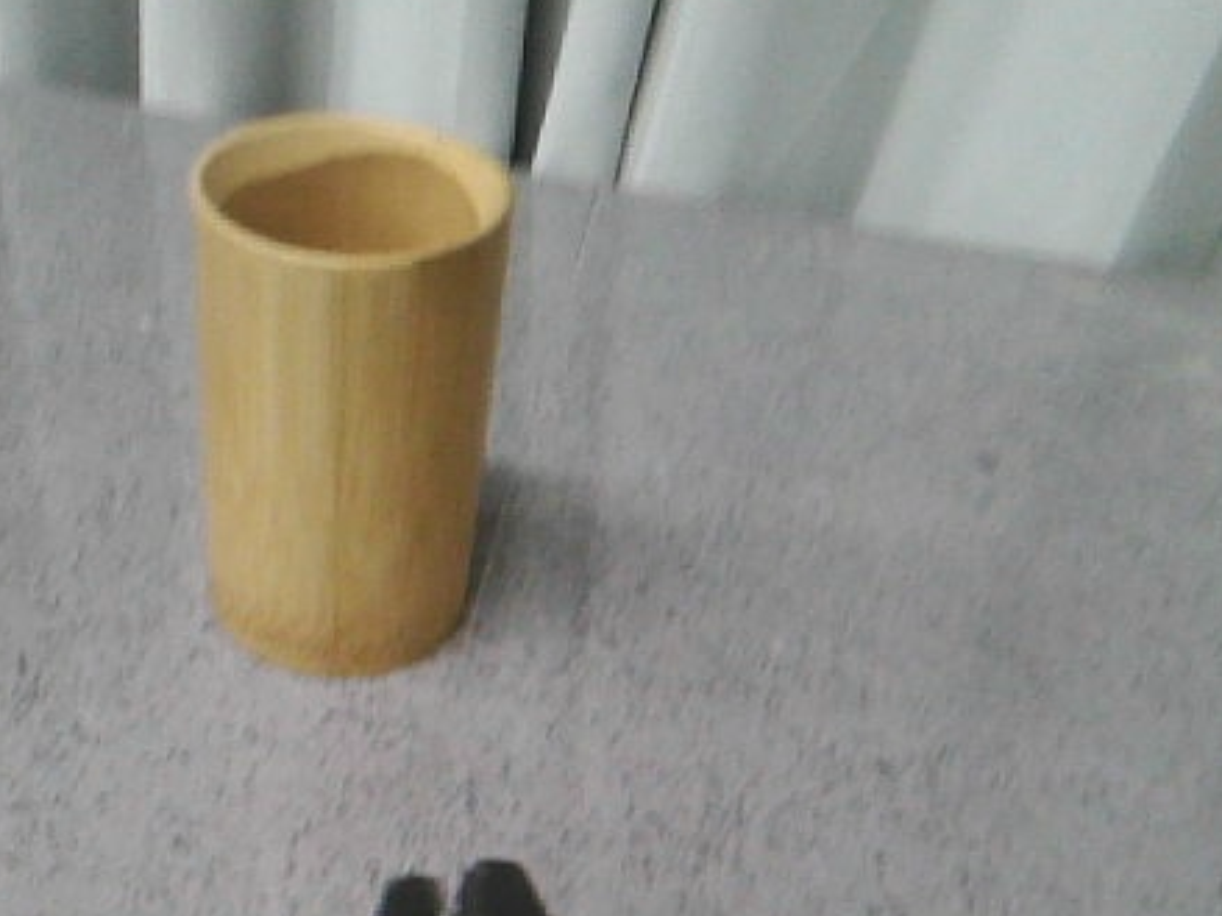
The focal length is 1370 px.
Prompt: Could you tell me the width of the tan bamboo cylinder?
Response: about 7 centimeters

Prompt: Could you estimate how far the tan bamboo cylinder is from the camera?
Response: about 38 centimeters

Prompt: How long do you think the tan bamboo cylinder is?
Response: about 15 centimeters

